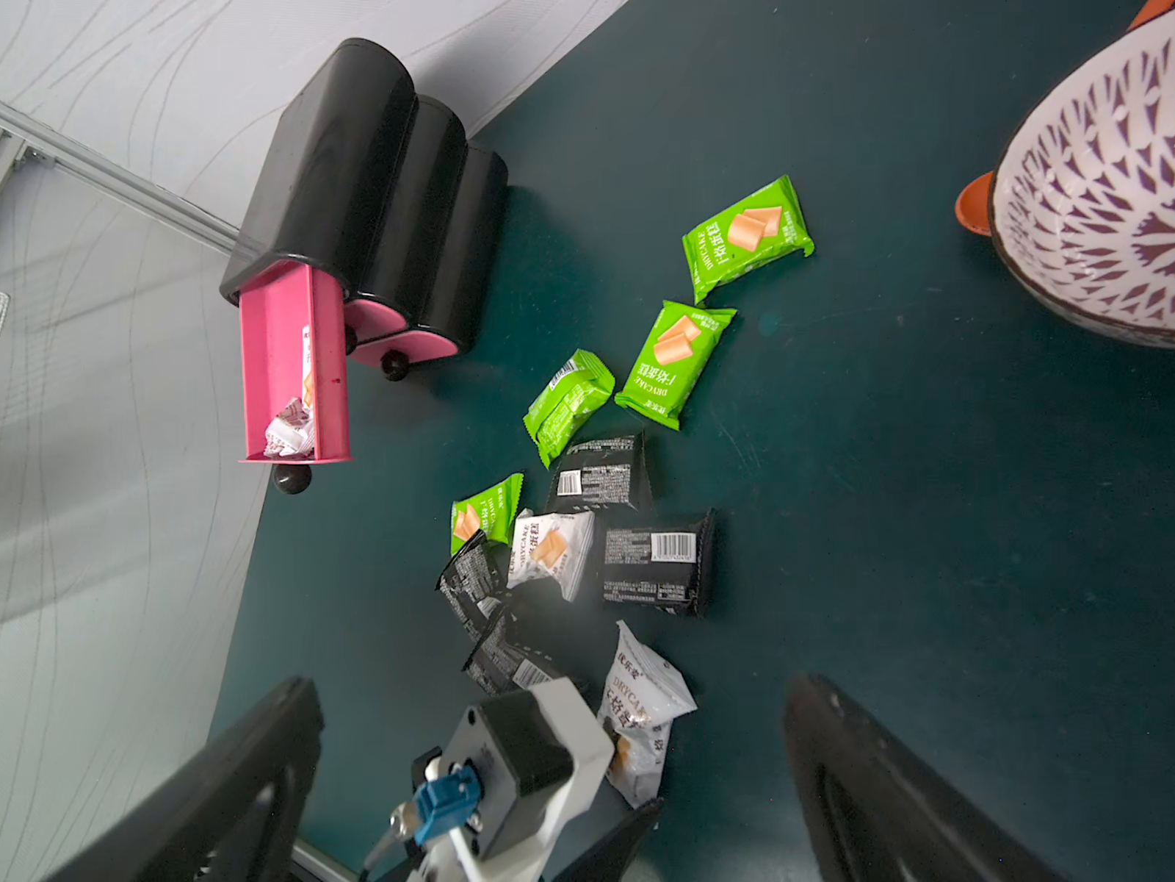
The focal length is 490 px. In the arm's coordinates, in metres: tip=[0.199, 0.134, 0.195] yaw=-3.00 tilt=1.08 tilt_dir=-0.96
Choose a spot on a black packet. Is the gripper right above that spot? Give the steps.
Black packet: pixel (656, 567)
Where the gripper would land: (816, 696)
Offset right in the image ≈ -0.068 m
Offset up in the image ≈ 0.061 m
Image right, in the arm's axes = (cos(yaw), sin(yaw)) = (cos(-3.00), sin(-3.00)) = (-0.990, -0.141)
Image up, in the arm's axes = (-sin(yaw), cos(yaw)) = (0.141, -0.990)
Move = offset right × image right + offset up × image up = -0.068 × (-0.990, -0.141) + 0.061 × (0.141, -0.990) = (0.076, -0.051) m
New position = tip + move = (0.199, 0.134) + (0.076, -0.051) = (0.275, 0.083) m
Length of the move = √(0.076² + (-0.051)²) = 0.092 m
Lined up (within 0.02 m)? 0.092 ≥ 0.02, so no
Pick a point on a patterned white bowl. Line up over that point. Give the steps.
Patterned white bowl: pixel (1112, 185)
Where the gripper would land: (816, 696)
Offset right in the image ≈ 0.150 m
Offset up in the image ≈ 0.169 m
Image right, in the arm's axes = (cos(yaw), sin(yaw)) = (cos(-3.00), sin(-3.00)) = (-0.990, -0.141)
Image up, in the arm's axes = (-sin(yaw), cos(yaw)) = (0.141, -0.990)
Move = offset right × image right + offset up × image up = 0.150 × (-0.990, -0.141) + 0.169 × (0.141, -0.990) = (-0.125, -0.188) m
New position = tip + move = (0.199, 0.134) + (-0.125, -0.188) = (0.074, -0.054) m
Length of the move = √((-0.125)² + (-0.188)²) = 0.226 m
Lined up already (within 0.02 m)? 0.226 ≥ 0.02, so no
